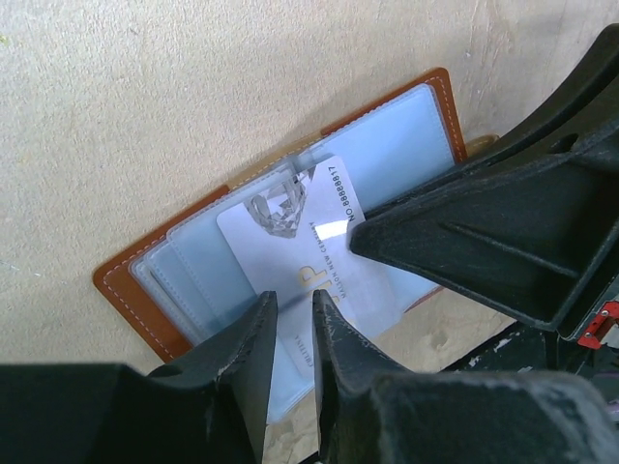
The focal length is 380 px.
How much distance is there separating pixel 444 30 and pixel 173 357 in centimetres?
19.0

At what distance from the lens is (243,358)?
81 mm

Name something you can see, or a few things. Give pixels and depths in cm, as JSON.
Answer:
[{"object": "pale silvery credit card", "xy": [300, 242], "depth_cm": 15.0}, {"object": "card holder", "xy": [397, 135], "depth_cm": 15.1}]

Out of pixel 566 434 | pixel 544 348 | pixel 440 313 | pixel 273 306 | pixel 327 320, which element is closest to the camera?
pixel 566 434

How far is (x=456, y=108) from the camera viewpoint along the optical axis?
193 millimetres

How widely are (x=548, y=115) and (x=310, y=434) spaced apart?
181 millimetres

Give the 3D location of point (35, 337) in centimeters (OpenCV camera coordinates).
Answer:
(-9.5, 3.5, 12.7)

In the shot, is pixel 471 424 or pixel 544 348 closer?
pixel 471 424

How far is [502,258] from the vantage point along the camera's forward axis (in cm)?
14.1

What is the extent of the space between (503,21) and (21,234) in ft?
0.773

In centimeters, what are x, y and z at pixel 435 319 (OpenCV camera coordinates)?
(7.1, 4.9, 22.1)

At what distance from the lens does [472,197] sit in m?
0.134

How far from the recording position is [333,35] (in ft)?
0.503

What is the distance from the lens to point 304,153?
14.8 cm

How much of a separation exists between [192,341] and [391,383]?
12.6cm

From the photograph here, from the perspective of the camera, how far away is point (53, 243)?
0.123 m

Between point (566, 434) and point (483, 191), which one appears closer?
point (566, 434)

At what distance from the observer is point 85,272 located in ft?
0.425
